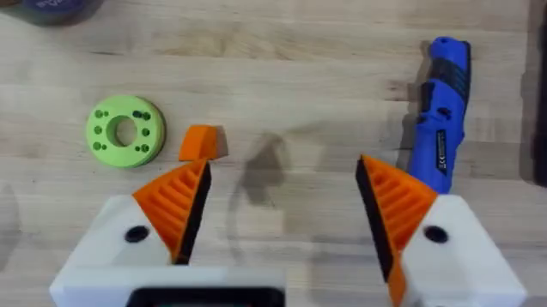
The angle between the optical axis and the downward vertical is 2 deg.
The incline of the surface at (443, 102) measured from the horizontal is 17 deg.
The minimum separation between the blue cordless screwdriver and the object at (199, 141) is 21.7 cm.
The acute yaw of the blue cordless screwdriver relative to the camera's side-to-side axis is 80 deg.
